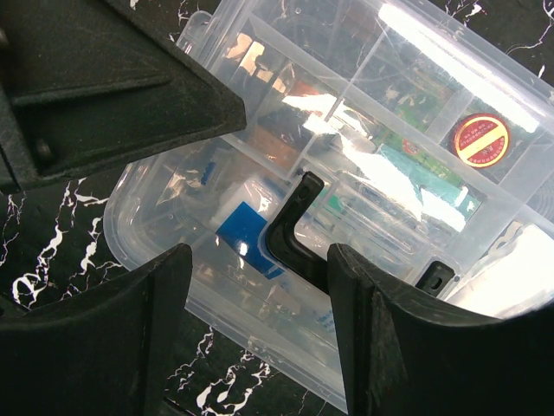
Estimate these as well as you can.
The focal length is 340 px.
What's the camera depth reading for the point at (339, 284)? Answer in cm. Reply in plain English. Estimated at 12.6 centimeters.
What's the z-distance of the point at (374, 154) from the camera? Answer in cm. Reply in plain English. It's roughly 26.9 centimeters from the lens.
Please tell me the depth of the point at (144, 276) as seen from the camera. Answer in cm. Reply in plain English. Depth: 9.9 centimeters.
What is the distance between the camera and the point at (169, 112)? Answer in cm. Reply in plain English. The depth is 12.0 centimeters.
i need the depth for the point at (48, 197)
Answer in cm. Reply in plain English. 30.1 centimeters.
